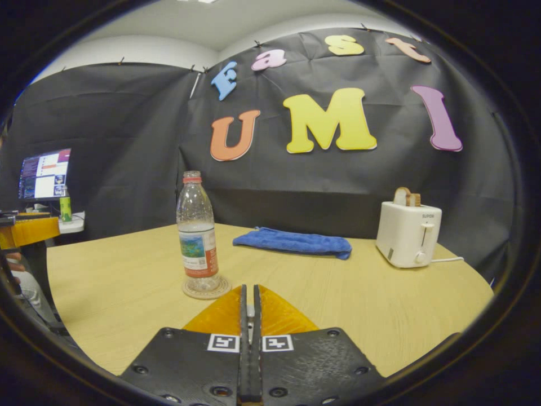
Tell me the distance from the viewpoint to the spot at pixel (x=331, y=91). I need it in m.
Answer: 0.574 meters
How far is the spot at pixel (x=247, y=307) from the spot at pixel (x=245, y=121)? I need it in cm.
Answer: 89.1 centimeters
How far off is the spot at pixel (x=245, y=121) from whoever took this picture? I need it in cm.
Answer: 80.2 centimeters
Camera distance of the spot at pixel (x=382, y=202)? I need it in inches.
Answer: 19.9 inches
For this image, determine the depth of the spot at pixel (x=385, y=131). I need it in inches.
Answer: 18.8 inches
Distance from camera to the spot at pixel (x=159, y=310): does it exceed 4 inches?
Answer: yes
